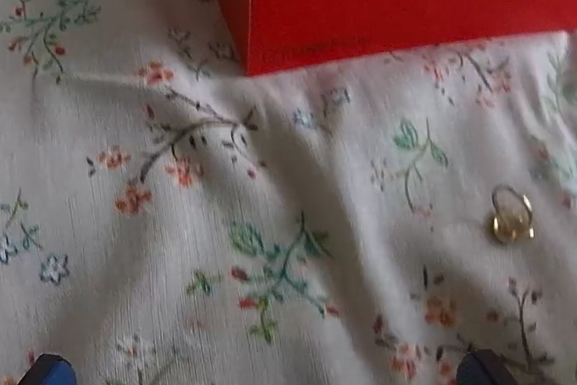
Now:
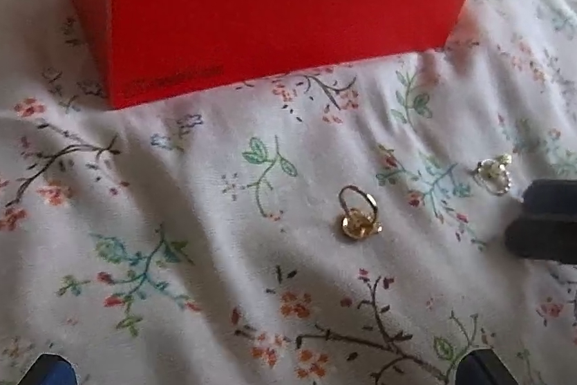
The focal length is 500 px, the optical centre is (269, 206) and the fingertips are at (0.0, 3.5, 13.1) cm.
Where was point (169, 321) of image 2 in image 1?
[307, 326]
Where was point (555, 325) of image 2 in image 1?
out of view
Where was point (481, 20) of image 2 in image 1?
out of view
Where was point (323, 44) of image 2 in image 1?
[475, 18]
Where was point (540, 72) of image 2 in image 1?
out of view
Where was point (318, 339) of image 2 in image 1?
[458, 352]
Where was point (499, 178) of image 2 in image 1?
out of view
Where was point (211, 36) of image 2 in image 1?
[362, 4]
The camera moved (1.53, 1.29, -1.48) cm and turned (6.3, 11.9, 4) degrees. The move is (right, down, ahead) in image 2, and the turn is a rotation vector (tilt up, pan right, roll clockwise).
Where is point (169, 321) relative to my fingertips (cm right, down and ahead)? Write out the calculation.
Same point in image 1: (307, 326)
Lens distortion: small
Corrected for the turn = (307, 326) rotated by (-6.3, -11.9, -4) degrees = (213, 387)
Parallax in y = 387 − 321 = 66 px
Pixels from centre = 387 − 206 = 181 px
Depth = (focal length × move down − pixels from centre × move ahead) / parallax = (500 × 1.29 − 181 × (-1.48)) / 66 = (645 − (-267.88)) / 66 = 912.88 / 66 = 13.8 cm
Right of the camera = (x − centre x) × depth / focal length = (169 − 269) × 13.8 / 500 = -2.8 cm
Down from the camera = (y − centre y) × depth / focal length = (321 − 206) × 13.8 / 500 = 3.2 cm
From the fingertips = (right, down, depth) − fingertips = (-2.8, 3.2, 13.8) − (0.0, 3.5, 13.1) = (-2.8, -0.3, 0.7) cm
Between the fingers? maybe
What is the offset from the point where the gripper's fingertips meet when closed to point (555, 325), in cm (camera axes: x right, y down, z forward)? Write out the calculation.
Same point in image 1: out of view, so can't triangulate
Estimated depth ≈ 16.3 cm
Right of the camera ≈ 10.9 cm
Down from the camera ≈ 4.5 cm
From the fingertips = (right, down, depth) − fingertips = (10.9, 4.5, 16.3) − (0.0, 3.5, 13.1) = (10.9, 1.0, 3.2) cm
Between the fingers? no
